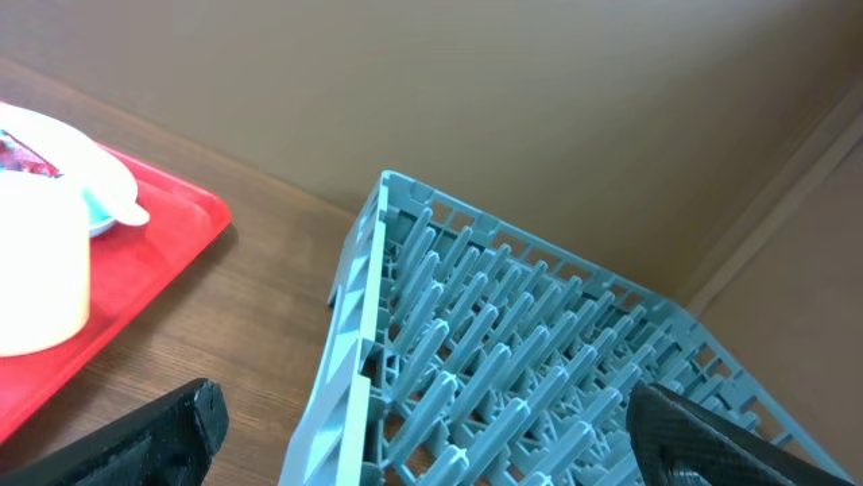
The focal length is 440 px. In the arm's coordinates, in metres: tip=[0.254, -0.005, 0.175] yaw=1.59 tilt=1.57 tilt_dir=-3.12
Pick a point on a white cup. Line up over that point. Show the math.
White cup: pixel (33, 292)
Spot straight below the gripper: below the picture
Error right in the picture ≈ -0.168 m
Error up in the picture ≈ 0.127 m
Picture right, in the arm's axes = (cos(yaw), sin(yaw)) = (cos(1.59), sin(1.59)) = (-0.019, 1.000)
Picture up, in the arm's axes = (-sin(yaw), cos(yaw)) = (-1.000, -0.019)
Move = error right · picture right + error up · picture up = -0.168 · (-0.019, 1.000) + 0.127 · (-1.000, -0.019) = (-0.124, -0.170) m
Target = tip + move = (0.254, -0.005) + (-0.124, -0.170) = (0.130, -0.175) m
Length of the move = √((-0.124)² + (-0.170)²) = 0.210 m
Lined up to begin with (within 0.02 m)? 0.210 ≥ 0.02, so no
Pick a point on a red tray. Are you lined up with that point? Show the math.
Red tray: pixel (149, 257)
Spot straight below the gripper: below the picture
Error right in the picture ≈ -0.165 m
Error up in the picture ≈ 0.246 m
Picture right, in the arm's axes = (cos(yaw), sin(yaw)) = (cos(1.59), sin(1.59)) = (-0.019, 1.000)
Picture up, in the arm's axes = (-sin(yaw), cos(yaw)) = (-1.000, -0.019)
Move = error right · picture right + error up · picture up = -0.165 · (-0.019, 1.000) + 0.246 · (-1.000, -0.019) = (-0.243, -0.170) m
Target = tip + move = (0.254, -0.005) + (-0.243, -0.170) = (0.011, -0.175) m
Length of the move = √((-0.243)² + (-0.170)²) = 0.297 m
Lined up (within 0.02 m)? 0.297 ≥ 0.02, so no
